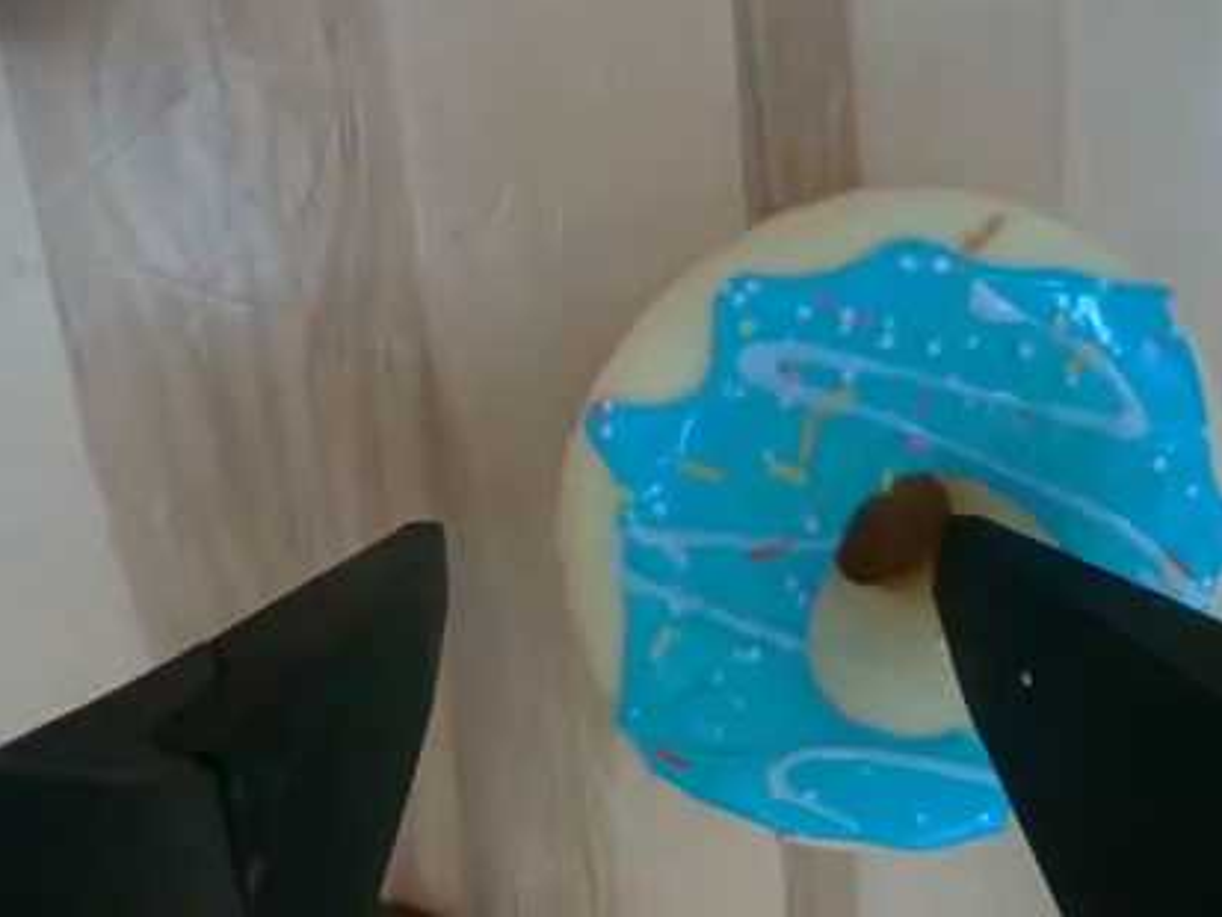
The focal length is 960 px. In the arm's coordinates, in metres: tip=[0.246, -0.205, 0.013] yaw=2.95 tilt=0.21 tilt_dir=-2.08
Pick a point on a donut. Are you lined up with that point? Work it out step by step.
Donut: at (744, 489)
Where the gripper would land: (704, 560)
Gap right in the image ≈ 0.003 m
Gap up in the image ≈ 0.010 m
Image right, in the arm's axes = (cos(yaw), sin(yaw)) = (cos(2.95), sin(2.95)) = (-0.982, 0.190)
Image up, in the arm's axes = (-sin(yaw), cos(yaw)) = (-0.190, -0.982)
Move = gap right × image right + gap up × image up = 0.003 × (-0.982, 0.190) + 0.010 × (-0.190, -0.982) = (-0.005, -0.009) m
New position = tip + move = (0.246, -0.205) + (-0.005, -0.009) = (0.241, -0.214) m
Length of the move = √((-0.005)² + (-0.009)²) = 0.010 m
Lined up (within 0.02 m)? 0.010 < 0.02, so yes
